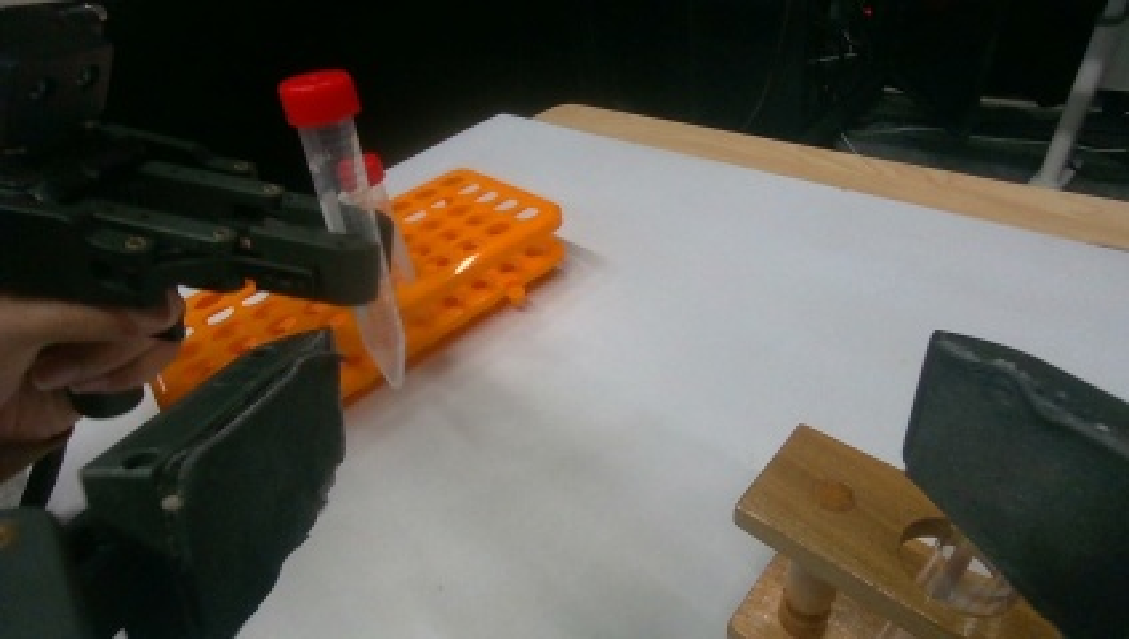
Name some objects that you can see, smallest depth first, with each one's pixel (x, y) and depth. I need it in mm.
1. clear glass test tube: [954, 573], 124 mm
2. wooden test tube rack: [842, 523], 139 mm
3. orange tube rack: [475, 240], 356 mm

